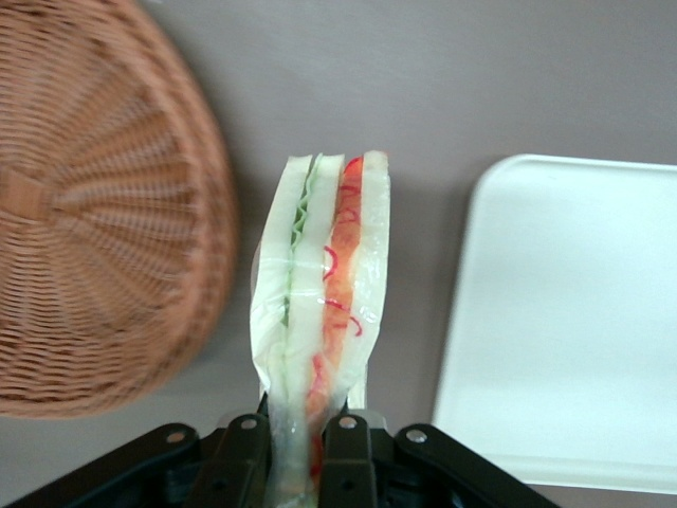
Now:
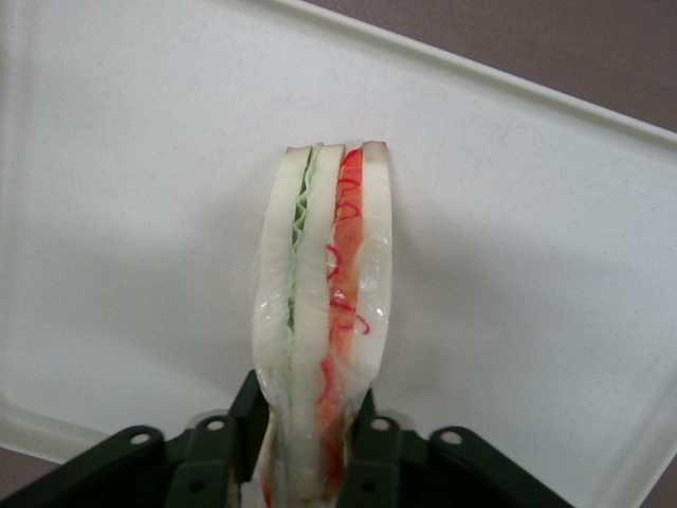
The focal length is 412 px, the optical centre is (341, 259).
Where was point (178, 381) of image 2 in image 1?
[575, 409]
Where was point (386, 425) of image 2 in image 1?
on the gripper
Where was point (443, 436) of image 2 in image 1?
on the gripper
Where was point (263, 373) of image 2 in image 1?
moved
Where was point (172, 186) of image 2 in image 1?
[578, 287]
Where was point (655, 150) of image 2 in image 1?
out of view
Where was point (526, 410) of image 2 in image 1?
out of view
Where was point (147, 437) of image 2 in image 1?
on the gripper
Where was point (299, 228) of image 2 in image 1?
moved
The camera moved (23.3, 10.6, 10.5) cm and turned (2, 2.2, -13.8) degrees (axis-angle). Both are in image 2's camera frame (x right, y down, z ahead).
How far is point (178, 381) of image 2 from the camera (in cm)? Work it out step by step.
Same point in image 1: (575, 409)
Lens distortion: small
Corrected for the turn = (575, 409) rotated by (-2, -2.2, 13.8) degrees = (514, 472)
Shift in x = 514 − 178 = 336 px
Pixels from centre = 514 − 341 = 173 px
Depth = (focal length × move right − pixels from centre × move ahead) / shift = (412 × 23.3 − 173 × 10.5) / 336 = (9599.6 − 1816.5) / 336 = 7783.1 / 336 = 23.2 cm
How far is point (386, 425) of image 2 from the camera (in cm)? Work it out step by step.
Same point in image 1: it moves with the camera, so can't triangulate
Depth by eye ≈ 11.5 cm
